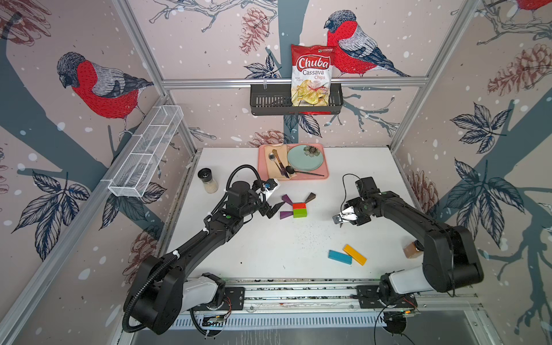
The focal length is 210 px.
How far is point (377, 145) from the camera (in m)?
1.28
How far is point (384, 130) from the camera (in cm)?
118.8
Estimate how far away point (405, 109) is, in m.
1.08
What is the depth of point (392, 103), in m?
1.05
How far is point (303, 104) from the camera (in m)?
0.89
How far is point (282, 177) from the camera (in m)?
1.09
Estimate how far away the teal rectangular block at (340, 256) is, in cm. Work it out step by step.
Actual size ≈ 9.3 cm
Edges: (328, 253), (351, 260)
Size in pixels = √((351 − 328)² + (260 − 253)²) = 24 px
Distance = focal length × actual size / size in pixels = 210 × 9.3 / 24 = 81.4 cm
